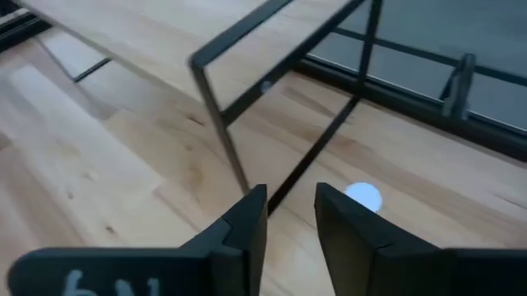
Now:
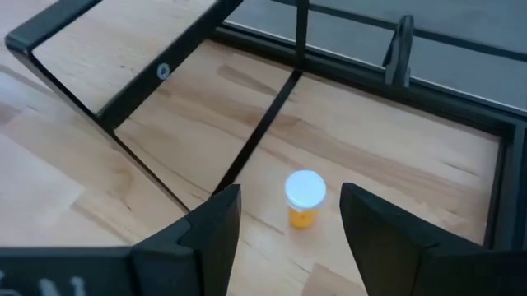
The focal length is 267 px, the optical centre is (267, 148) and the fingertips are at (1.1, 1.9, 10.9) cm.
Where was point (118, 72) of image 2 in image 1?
[235, 84]
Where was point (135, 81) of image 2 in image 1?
[247, 92]
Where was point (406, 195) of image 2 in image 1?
[456, 222]
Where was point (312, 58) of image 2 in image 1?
[372, 87]
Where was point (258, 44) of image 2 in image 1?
[322, 71]
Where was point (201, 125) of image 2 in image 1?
[265, 136]
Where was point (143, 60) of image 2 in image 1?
[253, 76]
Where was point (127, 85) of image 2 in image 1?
[242, 94]
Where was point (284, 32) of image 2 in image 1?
[347, 62]
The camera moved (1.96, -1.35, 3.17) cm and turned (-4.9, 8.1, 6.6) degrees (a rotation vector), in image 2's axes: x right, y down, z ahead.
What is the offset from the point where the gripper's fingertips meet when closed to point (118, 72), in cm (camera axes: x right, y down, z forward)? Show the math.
Match in image 1: (235, 84)
Lens distortion: small
With the camera's turn undone = (235, 84) rotated by (4.9, -8.1, -6.6) degrees = (186, 64)
Disparity in x = 186 - 118 = 68 px
Pixels from centre = 186 - 267 = -81 px
Depth = (focal length * move right - pixels from centre * move ahead) / disparity = (267 * 1.96 - (-81) * 3.17) / 68 = (523.32 - (-256.77)) / 68 = 780.09 / 68 = 11.5 cm
Right of the camera = (x - centre x) * depth / focal length = (118 - 267) * 11.5 / 267 = -6.4 cm
Down from the camera = (y - centre y) * depth / focal length = (72 - 148) * 11.5 / 267 = -3.3 cm
Offset = (right, down, depth) - fingertips = (-6.4, -3.3, 11.5) - (1.1, 1.9, 10.9) = (-7.5, -5.2, 0.6) cm
Between the fingers? no
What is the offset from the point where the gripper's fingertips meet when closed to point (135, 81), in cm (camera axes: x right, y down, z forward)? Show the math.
Match in image 1: (247, 92)
Lens distortion: small
With the camera's turn undone = (247, 92) rotated by (4.9, -8.1, -6.6) degrees = (200, 71)
Disparity in x = 200 - 135 = 65 px
Pixels from centre = 200 - 267 = -67 px
Depth = (focal length * move right - pixels from centre * move ahead) / disparity = (267 * 1.96 - (-67) * 3.17) / 65 = (523.32 - (-212.39)) / 65 = 735.71 / 65 = 11.3 cm
Right of the camera = (x - centre x) * depth / focal length = (135 - 267) * 11.3 / 267 = -5.6 cm
Down from the camera = (y - centre y) * depth / focal length = (81 - 148) * 11.3 / 267 = -2.8 cm
Offset = (right, down, depth) - fingertips = (-5.6, -2.8, 11.3) - (1.1, 1.9, 10.9) = (-6.7, -4.7, 0.4) cm
Between the fingers? no
